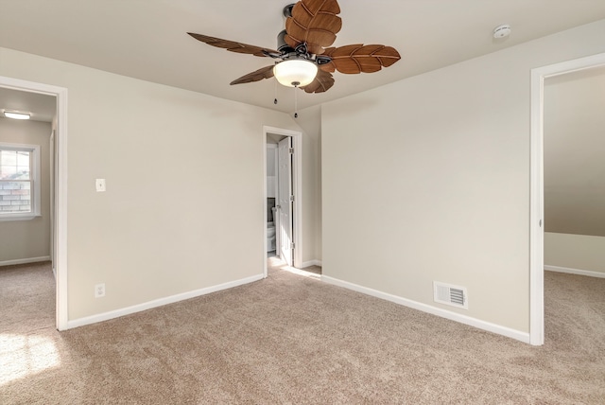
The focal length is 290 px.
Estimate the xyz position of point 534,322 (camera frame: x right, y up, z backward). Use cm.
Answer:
(180, -93, -224)

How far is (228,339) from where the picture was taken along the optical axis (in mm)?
2371

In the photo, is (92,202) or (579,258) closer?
(92,202)

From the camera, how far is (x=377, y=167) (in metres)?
3.23

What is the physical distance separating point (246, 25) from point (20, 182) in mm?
5151

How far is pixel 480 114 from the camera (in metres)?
2.48

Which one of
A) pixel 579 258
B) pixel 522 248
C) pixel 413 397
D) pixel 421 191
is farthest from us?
pixel 579 258

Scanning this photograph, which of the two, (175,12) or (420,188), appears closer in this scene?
(175,12)

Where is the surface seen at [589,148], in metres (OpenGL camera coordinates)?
(3.05, 0.58, -3.07)

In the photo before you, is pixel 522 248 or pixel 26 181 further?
pixel 26 181

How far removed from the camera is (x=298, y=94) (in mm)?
3357

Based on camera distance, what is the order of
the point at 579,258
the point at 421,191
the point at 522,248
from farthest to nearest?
1. the point at 579,258
2. the point at 421,191
3. the point at 522,248

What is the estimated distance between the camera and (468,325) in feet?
8.39

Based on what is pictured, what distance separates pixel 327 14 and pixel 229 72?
1649 mm

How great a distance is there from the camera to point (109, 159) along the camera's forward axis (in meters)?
2.74

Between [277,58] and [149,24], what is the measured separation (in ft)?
3.08

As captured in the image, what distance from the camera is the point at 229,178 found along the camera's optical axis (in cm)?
362

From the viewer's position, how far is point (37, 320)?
2.74m

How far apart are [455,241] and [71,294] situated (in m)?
3.49

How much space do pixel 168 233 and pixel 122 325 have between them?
95 centimetres

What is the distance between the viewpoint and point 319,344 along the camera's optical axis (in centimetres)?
228

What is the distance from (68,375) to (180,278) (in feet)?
4.46

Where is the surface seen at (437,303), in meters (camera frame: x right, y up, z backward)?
(1.30, -0.97, -2.79)
